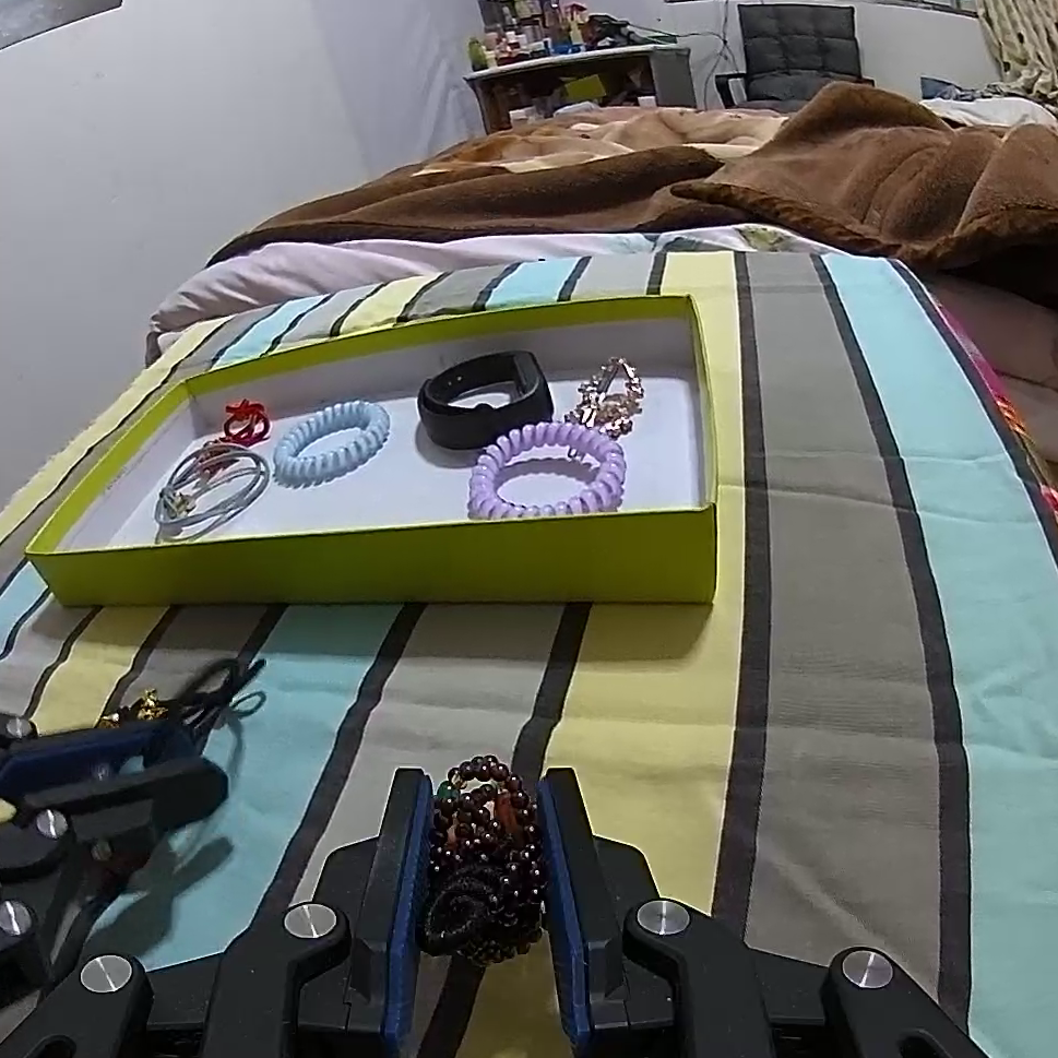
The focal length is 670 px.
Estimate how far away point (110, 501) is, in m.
0.299
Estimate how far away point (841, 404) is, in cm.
22.9
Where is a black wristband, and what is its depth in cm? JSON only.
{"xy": [461, 429], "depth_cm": 25.2}
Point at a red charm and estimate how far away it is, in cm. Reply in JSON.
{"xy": [249, 424], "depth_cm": 32.3}
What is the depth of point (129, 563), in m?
0.228
